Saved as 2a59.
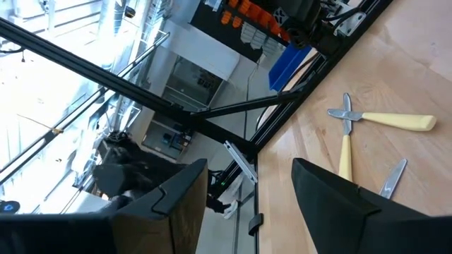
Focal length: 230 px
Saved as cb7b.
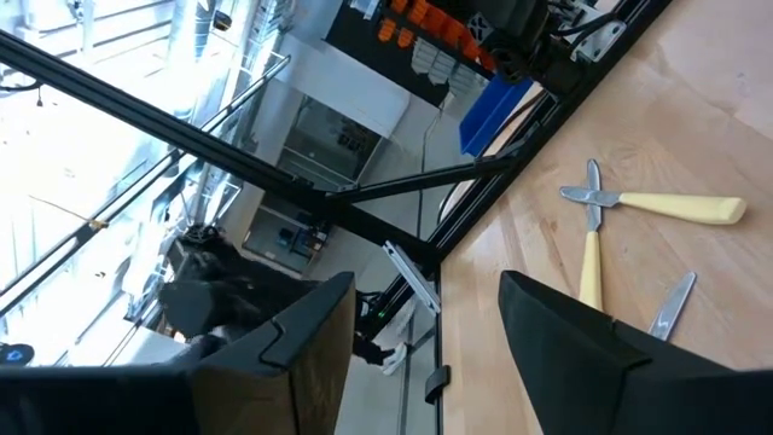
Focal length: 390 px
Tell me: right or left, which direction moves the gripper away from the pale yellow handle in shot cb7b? left
